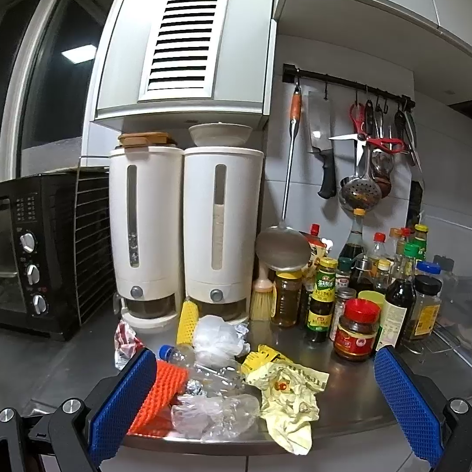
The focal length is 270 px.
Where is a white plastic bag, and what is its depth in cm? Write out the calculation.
Pixel: (217, 337)
Edges: (193, 337), (244, 350)
Size in pixels = sqrt((244 - 193)^2 + (350 - 337)^2) = 53 px
Real size: about 9.6 cm
Distance = focal length * real size / size in pixels = 270 * 9.6 / 53 = 48.9 cm
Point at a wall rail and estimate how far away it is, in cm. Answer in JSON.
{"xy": [349, 83], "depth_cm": 56.4}
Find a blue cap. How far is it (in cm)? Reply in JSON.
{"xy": [166, 352], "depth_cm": 43.8}
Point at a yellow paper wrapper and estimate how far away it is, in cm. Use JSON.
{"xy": [290, 399], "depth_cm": 34.5}
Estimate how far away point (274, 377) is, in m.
0.382
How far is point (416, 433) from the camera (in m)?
0.067
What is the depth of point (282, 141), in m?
0.627
